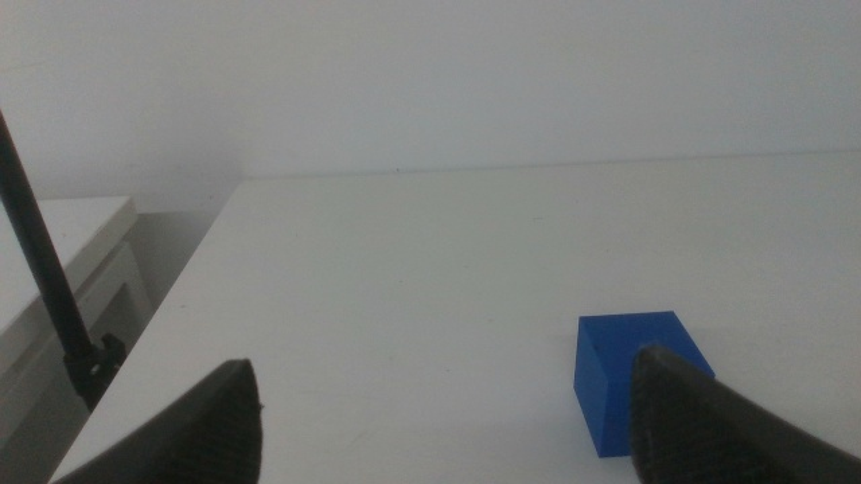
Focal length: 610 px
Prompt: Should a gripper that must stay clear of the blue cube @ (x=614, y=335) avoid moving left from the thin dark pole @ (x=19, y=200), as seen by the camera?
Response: no

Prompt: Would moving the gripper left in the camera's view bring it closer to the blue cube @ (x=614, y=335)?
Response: no

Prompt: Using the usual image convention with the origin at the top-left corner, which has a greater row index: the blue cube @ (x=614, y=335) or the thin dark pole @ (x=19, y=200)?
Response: the blue cube

